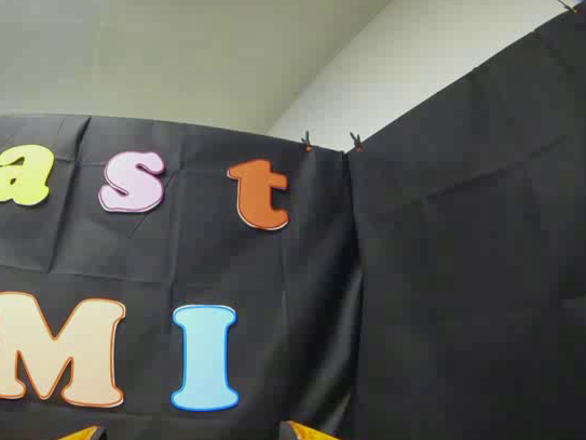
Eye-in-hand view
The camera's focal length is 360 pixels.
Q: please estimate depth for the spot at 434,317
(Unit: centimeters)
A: ~81.3 centimeters
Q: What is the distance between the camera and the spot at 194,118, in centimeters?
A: ~252.8 centimeters
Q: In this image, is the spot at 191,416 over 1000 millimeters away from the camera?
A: No
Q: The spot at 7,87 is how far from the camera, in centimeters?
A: ~168.2 centimeters
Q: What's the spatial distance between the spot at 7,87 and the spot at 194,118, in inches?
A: ~58.6 inches
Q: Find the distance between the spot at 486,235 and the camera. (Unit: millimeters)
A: ~780 millimeters
